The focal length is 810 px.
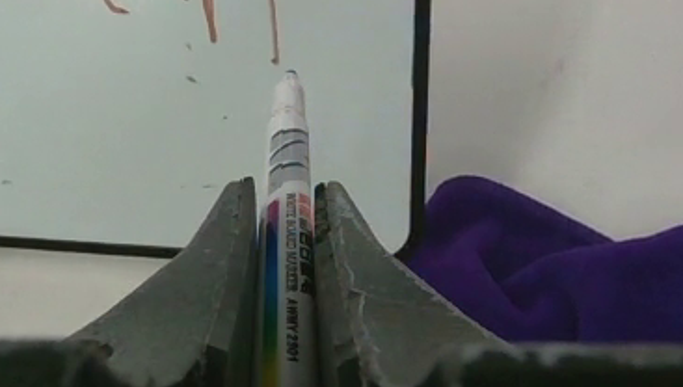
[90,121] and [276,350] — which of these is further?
[90,121]

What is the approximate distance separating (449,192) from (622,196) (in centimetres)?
8.3

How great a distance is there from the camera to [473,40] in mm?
432

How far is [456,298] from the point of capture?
336mm

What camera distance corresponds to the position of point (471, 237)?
0.352m

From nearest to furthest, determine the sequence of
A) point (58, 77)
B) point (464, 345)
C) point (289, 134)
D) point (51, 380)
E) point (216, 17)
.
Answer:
point (51, 380) → point (464, 345) → point (289, 134) → point (216, 17) → point (58, 77)

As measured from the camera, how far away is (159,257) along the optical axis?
353 millimetres

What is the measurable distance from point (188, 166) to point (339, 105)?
2.73 inches

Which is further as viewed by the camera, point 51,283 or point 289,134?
point 51,283

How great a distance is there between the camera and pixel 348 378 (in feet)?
0.241

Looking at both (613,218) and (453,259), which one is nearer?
(453,259)

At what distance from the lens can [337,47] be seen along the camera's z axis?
11.71 inches

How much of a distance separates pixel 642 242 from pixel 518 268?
0.052 metres

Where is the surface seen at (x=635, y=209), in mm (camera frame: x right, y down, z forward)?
(134, 6, 379)

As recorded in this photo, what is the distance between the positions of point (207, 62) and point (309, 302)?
209mm

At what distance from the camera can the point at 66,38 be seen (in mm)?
310

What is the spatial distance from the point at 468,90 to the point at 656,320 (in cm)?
14.7

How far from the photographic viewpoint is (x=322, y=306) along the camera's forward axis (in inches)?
4.29

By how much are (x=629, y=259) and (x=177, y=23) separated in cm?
20.5

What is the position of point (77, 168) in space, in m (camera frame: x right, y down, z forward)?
(-0.113, -0.011, 0.337)

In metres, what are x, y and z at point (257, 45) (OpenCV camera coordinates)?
(-0.032, -0.056, 0.301)

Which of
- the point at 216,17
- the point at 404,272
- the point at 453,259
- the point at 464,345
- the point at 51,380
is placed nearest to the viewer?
the point at 51,380

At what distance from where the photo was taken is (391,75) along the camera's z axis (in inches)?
11.77
